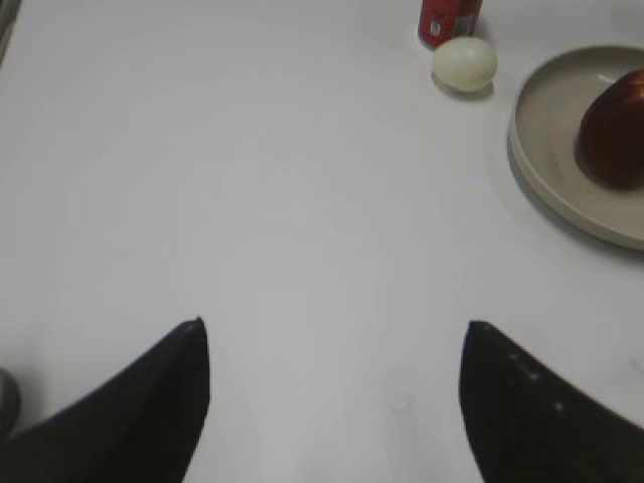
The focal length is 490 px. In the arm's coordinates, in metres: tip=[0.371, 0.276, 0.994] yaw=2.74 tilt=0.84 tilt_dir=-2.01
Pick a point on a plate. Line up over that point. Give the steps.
Plate: pixel (548, 151)
Spot straight below the gripper: (314, 442)
Offset right in the image ≈ 0.199 m
Offset up in the image ≈ 0.235 m
Image right, in the arm's axes = (cos(yaw), sin(yaw)) = (cos(2.74), sin(2.74)) = (-0.920, 0.391)
Image up, in the arm's axes = (-sin(yaw), cos(yaw)) = (-0.391, -0.920)
Move = offset right · image right + offset up · image up = 0.199 · (-0.920, 0.391) + 0.235 · (-0.391, -0.920) = (-0.275, -0.138) m
New position = tip + move = (0.371, 0.276) + (-0.275, -0.138) = (0.096, 0.138) m
Length of the move = √((-0.275)² + (-0.138)²) = 0.308 m
Lined up before moving (within 0.02 m)? 0.308 ≥ 0.02, so no
